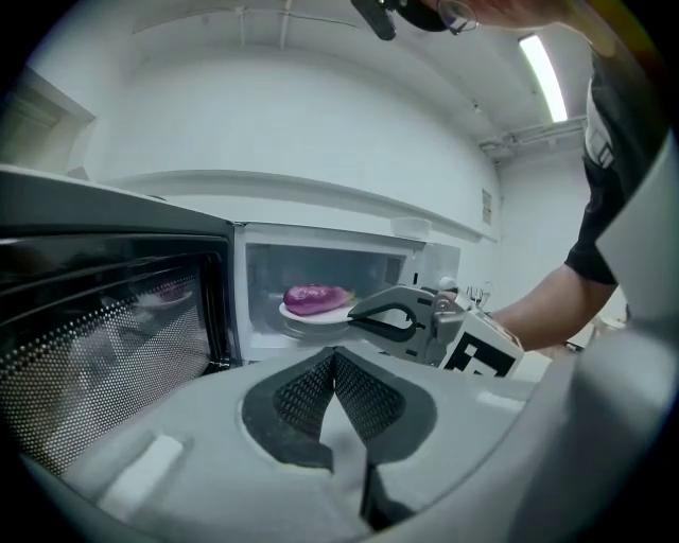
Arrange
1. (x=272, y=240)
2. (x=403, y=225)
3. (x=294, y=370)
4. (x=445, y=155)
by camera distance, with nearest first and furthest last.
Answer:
(x=294, y=370), (x=272, y=240), (x=403, y=225), (x=445, y=155)

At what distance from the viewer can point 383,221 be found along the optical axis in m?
1.542

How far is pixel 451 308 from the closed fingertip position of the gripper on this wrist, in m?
0.114

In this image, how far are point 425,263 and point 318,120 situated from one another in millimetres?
1531

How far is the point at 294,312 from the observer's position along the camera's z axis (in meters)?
0.222

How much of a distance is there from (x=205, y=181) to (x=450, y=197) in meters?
2.602

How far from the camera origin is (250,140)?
96.7 centimetres

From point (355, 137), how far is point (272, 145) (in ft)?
2.418

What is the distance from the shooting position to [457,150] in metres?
1.648

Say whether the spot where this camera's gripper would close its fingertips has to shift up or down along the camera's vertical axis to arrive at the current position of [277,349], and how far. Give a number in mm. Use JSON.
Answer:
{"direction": "down", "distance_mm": 92}

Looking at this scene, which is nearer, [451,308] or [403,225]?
[451,308]

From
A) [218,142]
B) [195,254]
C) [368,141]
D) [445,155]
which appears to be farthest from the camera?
[445,155]

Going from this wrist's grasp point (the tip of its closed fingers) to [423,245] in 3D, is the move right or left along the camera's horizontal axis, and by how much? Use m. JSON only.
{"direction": "right", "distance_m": 0.165}

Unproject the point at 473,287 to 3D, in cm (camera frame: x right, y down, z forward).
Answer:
(236.3, 34.4, 229.2)

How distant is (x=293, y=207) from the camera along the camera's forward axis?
4.181 ft

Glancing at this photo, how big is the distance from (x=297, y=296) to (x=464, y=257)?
2699 mm

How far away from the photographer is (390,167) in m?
1.358

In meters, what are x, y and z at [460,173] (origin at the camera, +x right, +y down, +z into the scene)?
(1.708, -1.317, 1.708)

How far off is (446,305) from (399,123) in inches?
80.99

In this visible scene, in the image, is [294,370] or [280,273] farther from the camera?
[280,273]

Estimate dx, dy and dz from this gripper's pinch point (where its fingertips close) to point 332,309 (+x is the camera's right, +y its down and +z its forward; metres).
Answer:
(-0.016, 0.011, 0.135)

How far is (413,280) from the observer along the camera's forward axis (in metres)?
0.317

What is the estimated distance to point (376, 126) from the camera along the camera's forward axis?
124.6 cm

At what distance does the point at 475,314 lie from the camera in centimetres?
11.6

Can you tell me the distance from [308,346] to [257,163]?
4.352ft

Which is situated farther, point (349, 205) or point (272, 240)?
point (349, 205)

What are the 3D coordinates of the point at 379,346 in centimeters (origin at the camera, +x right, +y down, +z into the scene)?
(5.5, 10.4, 19.7)
